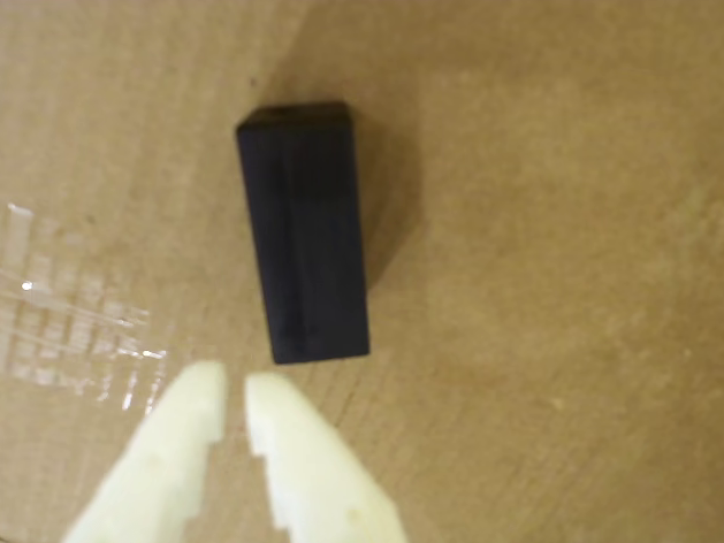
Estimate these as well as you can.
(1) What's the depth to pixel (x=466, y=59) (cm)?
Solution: ~13.2 centimeters
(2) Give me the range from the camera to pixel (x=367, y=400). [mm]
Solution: ~152 millimeters
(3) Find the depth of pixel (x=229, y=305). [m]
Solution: ~0.144 meters
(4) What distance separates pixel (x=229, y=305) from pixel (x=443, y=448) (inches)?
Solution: ~1.7 inches
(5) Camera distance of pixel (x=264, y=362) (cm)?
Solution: ~14.8 centimeters
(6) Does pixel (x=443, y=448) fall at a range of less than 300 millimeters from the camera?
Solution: Yes
